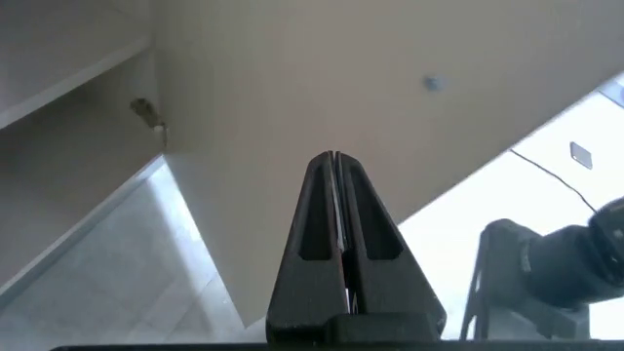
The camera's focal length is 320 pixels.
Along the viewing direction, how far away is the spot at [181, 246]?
28.1 in
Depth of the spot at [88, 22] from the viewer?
16.1 in
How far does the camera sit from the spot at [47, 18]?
15.5 in
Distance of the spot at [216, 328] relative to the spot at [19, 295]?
14.1 in
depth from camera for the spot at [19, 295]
22.6 in
